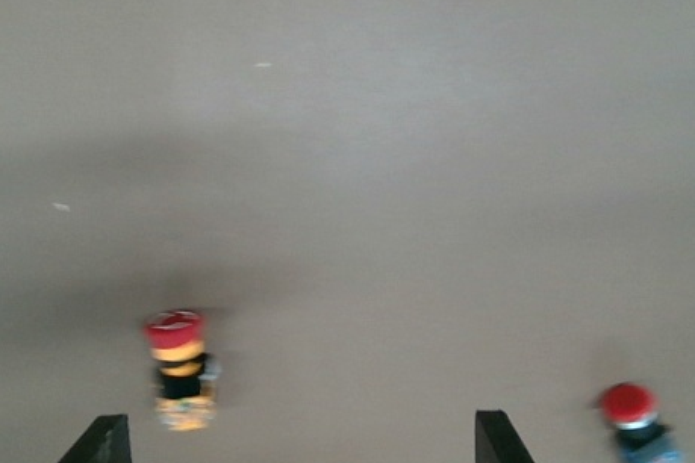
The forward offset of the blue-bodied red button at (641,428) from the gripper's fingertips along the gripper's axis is 27.7 centimetres.
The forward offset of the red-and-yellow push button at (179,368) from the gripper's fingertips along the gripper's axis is 22.9 centimetres.
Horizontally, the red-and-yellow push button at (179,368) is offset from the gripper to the left.
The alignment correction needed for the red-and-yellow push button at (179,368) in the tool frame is 9.7 centimetres left and 7.6 centimetres down.
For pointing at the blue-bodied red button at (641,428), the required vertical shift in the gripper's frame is down.
